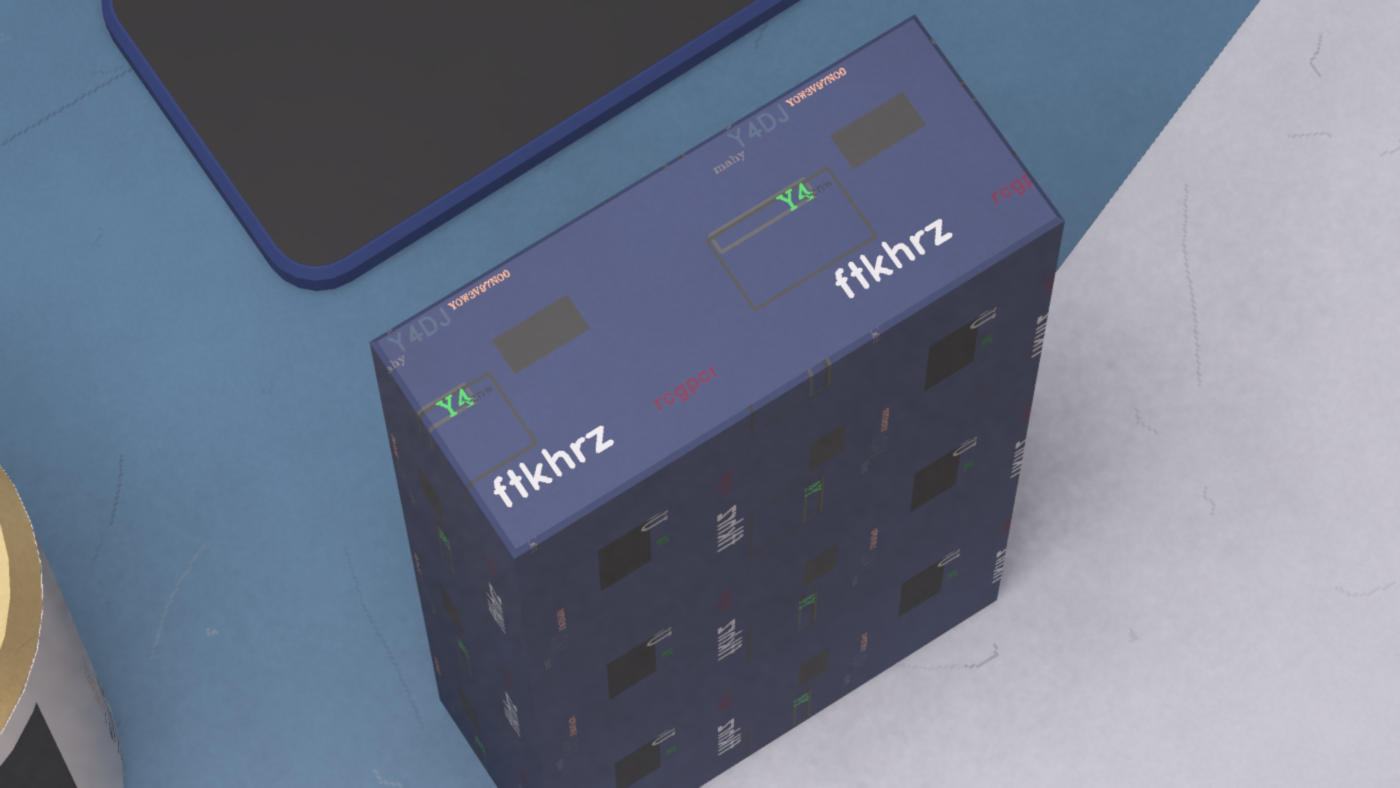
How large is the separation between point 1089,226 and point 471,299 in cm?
21.3

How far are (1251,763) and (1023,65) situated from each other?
130 mm

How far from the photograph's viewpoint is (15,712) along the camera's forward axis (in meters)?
0.699

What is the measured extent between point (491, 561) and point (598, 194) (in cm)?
19.0

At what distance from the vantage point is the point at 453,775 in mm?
802

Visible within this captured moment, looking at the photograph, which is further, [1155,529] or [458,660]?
[1155,529]

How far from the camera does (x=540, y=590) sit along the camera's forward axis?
2.145 feet

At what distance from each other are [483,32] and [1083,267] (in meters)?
0.111

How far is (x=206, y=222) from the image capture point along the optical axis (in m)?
0.836

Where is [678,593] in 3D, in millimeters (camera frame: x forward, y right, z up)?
(695, -3, -29)

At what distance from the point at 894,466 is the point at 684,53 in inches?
6.05

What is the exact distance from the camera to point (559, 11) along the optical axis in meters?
0.840

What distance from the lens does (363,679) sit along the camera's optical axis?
2.651ft

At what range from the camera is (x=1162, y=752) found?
804mm

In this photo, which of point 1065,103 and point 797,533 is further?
point 1065,103

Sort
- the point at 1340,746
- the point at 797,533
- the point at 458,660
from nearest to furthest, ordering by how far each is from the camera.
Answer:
1. the point at 797,533
2. the point at 458,660
3. the point at 1340,746

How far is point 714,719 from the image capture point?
0.768 metres

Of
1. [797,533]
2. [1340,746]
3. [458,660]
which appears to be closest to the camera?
[797,533]

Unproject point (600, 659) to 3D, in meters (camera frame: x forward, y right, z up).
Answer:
(0.700, -0.014, -0.038)

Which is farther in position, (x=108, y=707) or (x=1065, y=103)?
(x=1065, y=103)

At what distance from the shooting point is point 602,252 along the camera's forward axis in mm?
649

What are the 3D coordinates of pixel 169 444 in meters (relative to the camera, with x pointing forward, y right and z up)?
(0.822, -0.090, -0.009)
